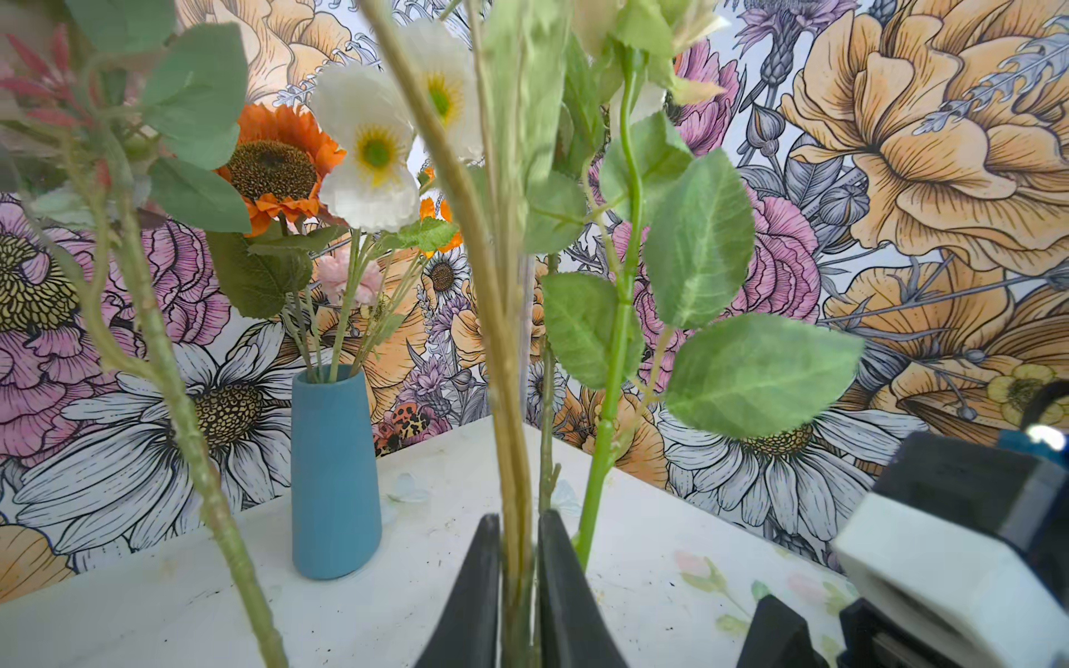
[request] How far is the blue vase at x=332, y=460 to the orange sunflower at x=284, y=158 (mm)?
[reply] about 288 mm
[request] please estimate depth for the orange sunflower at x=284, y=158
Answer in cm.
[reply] about 25.1 cm
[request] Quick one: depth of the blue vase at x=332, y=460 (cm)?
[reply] about 40.2 cm
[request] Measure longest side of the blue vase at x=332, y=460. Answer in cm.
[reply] about 21.0 cm
